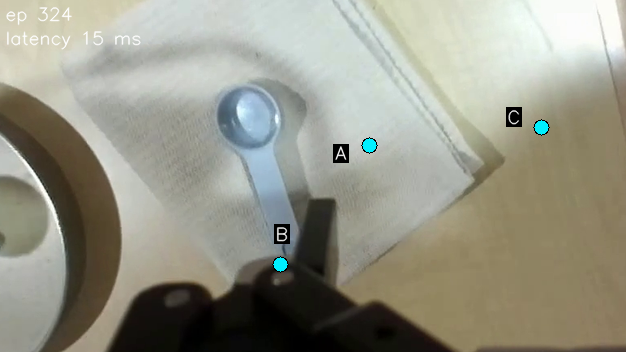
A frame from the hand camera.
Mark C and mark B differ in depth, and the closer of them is mark B.
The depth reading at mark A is thirty-eight centimetres.
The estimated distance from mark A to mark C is twelve centimetres.
